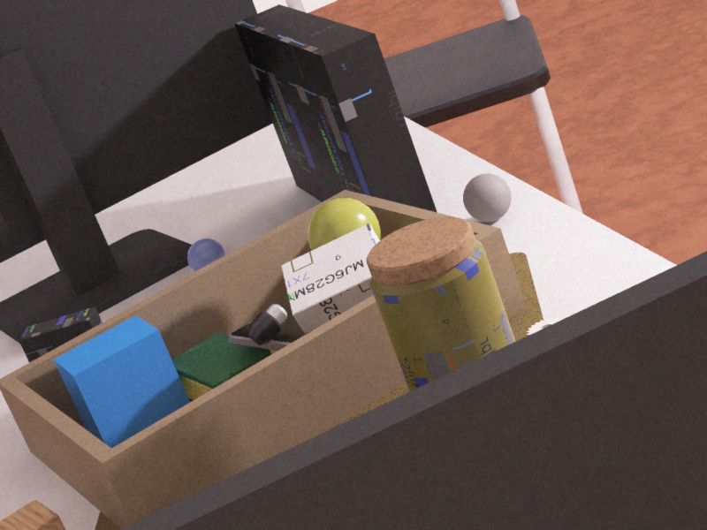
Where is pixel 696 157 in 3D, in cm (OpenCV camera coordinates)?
(71.7, -22.4, 315.7)

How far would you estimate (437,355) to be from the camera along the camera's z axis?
1082 mm

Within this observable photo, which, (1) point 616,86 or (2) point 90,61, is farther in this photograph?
(1) point 616,86

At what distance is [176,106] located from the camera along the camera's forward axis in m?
1.703

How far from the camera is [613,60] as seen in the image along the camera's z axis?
154.99 inches

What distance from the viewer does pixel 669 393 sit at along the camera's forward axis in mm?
639

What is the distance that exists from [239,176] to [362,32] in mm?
472

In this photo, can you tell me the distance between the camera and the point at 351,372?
1197 millimetres

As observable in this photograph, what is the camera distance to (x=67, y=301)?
65.05 inches

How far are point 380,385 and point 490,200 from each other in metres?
0.300

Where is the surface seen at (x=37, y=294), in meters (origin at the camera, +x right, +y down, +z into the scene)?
(-0.357, 0.033, 1.709)

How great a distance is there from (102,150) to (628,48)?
8.421 feet

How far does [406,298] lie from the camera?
3.503 ft

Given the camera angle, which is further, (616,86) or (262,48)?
(616,86)

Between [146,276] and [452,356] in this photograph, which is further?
[146,276]

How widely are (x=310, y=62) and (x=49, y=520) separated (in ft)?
1.818

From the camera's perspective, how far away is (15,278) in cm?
182.3

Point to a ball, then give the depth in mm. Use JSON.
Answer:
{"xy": [204, 253], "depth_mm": 1577}
